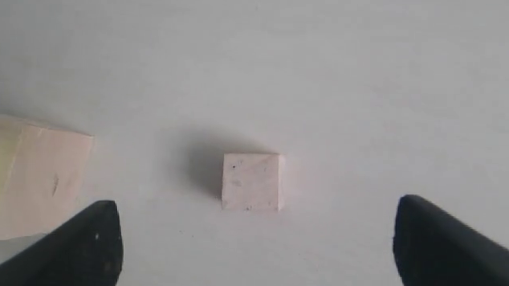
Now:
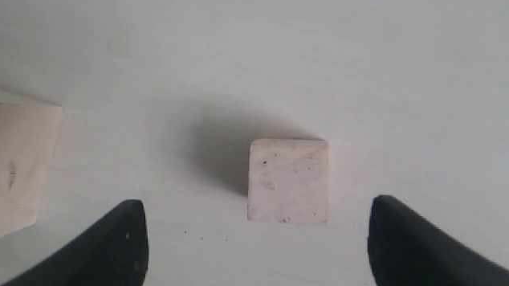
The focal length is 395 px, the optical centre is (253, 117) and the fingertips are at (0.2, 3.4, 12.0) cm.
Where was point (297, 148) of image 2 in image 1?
[257, 156]
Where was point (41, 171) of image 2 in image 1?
[76, 183]
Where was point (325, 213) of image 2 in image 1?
[276, 202]
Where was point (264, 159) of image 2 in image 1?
[233, 164]
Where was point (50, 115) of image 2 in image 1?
[84, 142]
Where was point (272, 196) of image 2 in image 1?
[239, 191]
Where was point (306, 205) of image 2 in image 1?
[263, 196]
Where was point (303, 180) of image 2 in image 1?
[260, 178]
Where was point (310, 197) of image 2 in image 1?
[265, 190]
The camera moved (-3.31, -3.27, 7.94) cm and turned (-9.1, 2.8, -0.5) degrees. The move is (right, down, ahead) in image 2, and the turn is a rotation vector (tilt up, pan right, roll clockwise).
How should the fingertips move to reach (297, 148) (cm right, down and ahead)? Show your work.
In image 1: (257, 156)
Lens distortion: small
Corrected for the turn = (257, 156) rotated by (9.1, -2.8, 0.5) degrees = (238, 93)
Shift in x = 238 − 297 = -59 px
Pixels from centre = 238 − 253 = -15 px
Depth = (focal length × move right − pixels from centre × move ahead) / shift = (395 × (-3.31) − (-15) × 7.94) / (-59) = (-1307.45 − (-119.1)) / (-59) = -1188.35 / (-59) = 20.1 cm
Right of the camera = (x − centre x) × depth / focal length = (297 − 253) × 20.1 / 395 = 2.2 cm
Down from the camera = (y − centre y) × depth / focal length = (148 − 117) × 20.1 / 395 = 1.6 cm
From the fingertips = (right, down, depth) − fingertips = (2.2, 1.6, 20.1) − (0.2, 3.4, 12.0) = (2.0, -1.8, 8.1) cm
Between the fingers? no
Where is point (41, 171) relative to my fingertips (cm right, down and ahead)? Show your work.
In image 1: (76, 183)
Lens distortion: small
Corrected for the turn = (76, 183) rotated by (9.1, -2.8, 0.5) degrees = (55, 119)
Shift in y = 119 − 171 = -52 px
Pixels from centre = 119 − 117 = 2 px
Depth = (focal length × move down − pixels from centre × move ahead) / shift = (395 × (-3.27) − 2 × 7.94) / (-52) = (-1291.65 − 15.88) / (-52) = -1307.53 / (-52) = 25.1 cm
Right of the camera = (x − centre x) × depth / focal length = (41 − 253) × 25.1 / 395 = -13.5 cm
Down from the camera = (y − centre y) × depth / focal length = (171 − 117) × 25.1 / 395 = 3.4 cm
From the fingertips = (right, down, depth) − fingertips = (-13.5, 3.4, 25.1) − (0.2, 3.4, 12.0) = (-13.7, 0.0, 13.1) cm
Between the fingers? no
